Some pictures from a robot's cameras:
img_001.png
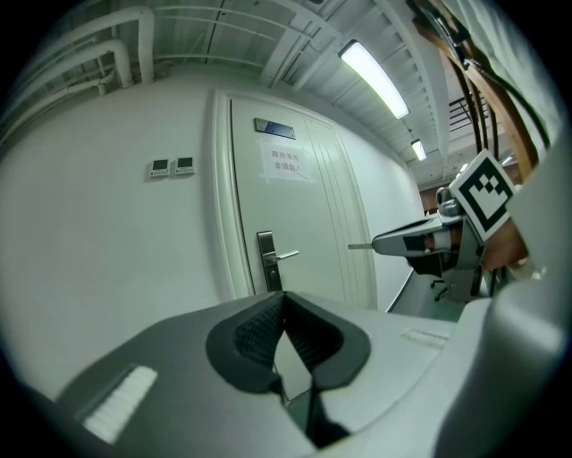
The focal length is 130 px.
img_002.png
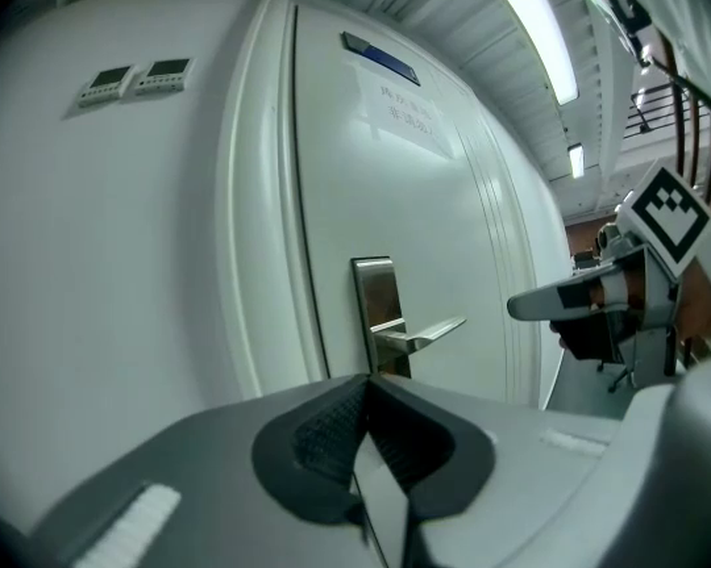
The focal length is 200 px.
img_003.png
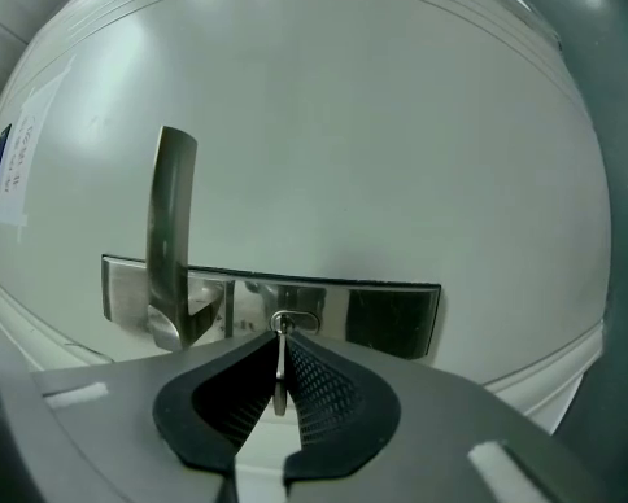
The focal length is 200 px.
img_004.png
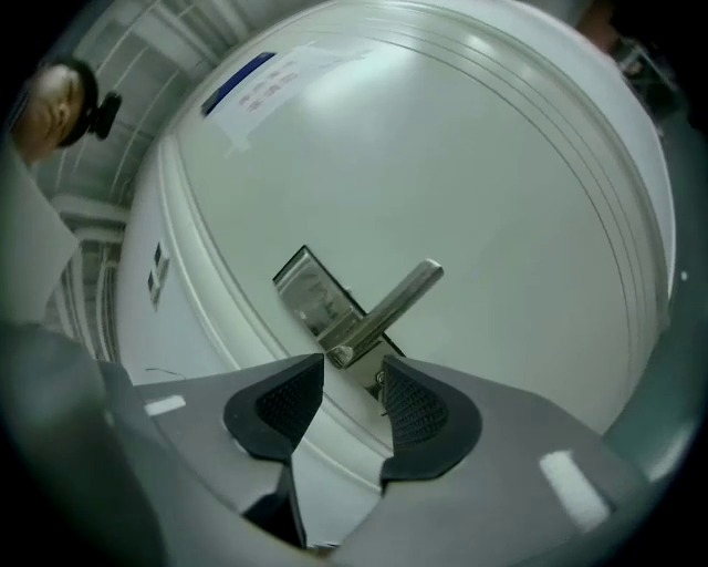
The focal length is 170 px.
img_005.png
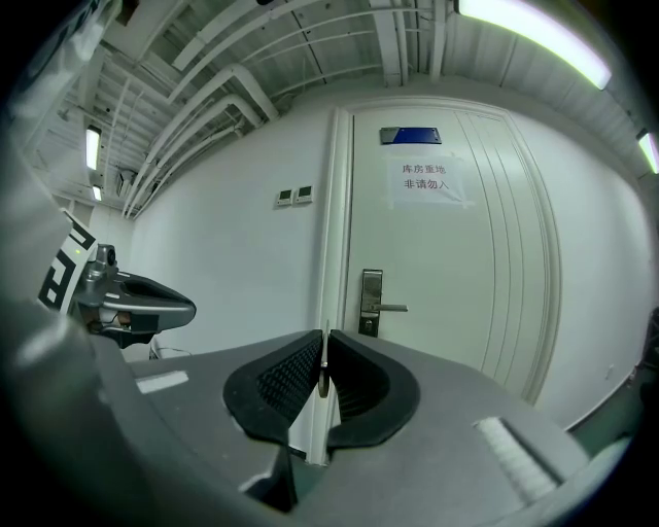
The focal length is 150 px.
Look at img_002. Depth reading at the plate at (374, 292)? 27.8 cm.
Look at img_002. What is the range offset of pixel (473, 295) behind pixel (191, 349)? 25.1 cm.
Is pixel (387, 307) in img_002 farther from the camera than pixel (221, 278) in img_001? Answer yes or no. No.
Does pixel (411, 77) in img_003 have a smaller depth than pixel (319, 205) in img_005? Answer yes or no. Yes.
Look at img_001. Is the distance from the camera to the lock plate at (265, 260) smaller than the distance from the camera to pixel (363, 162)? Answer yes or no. Yes.
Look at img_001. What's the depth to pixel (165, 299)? 37.8 cm.
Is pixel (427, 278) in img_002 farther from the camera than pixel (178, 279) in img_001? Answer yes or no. No.
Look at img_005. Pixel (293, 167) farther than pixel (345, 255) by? 15.3 cm.
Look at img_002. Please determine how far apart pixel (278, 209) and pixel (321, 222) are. 5.9 cm.
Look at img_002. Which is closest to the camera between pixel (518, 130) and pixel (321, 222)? Pixel (321, 222).
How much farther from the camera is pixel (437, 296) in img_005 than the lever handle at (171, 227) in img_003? 36.5 cm.
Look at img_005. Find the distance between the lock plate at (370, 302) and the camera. 51.9 cm.
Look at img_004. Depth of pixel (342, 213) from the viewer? 19.5 cm.
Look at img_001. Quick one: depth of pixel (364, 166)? 115.9 cm.
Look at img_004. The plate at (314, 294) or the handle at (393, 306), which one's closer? The handle.
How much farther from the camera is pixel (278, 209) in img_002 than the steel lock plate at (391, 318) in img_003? 7.9 cm.
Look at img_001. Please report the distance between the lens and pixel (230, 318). 6.2 cm.
